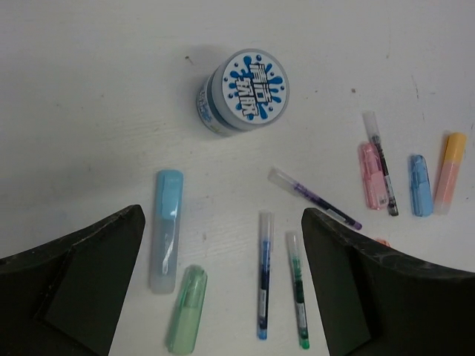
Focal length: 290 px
Is it a move to the right to line the TCP up with the blue marker @ (266,218)?
(A) No (B) Yes
Answer:
(B)
Which direction, left or right, aligns the end effector with the pink marker @ (372,170)?
(A) left (B) right
Answer:
(B)
Could you estimate how far the purple pen @ (277,177) is from the fingertips of the gripper?
(A) 11.4 centimeters (B) 18.6 centimeters
Answer:
(B)
How far ahead, along the approach direction, is the blue marker @ (266,218) from the gripper fingers?
(A) 16.4 centimeters (B) 9.1 centimeters
Answer:
(B)
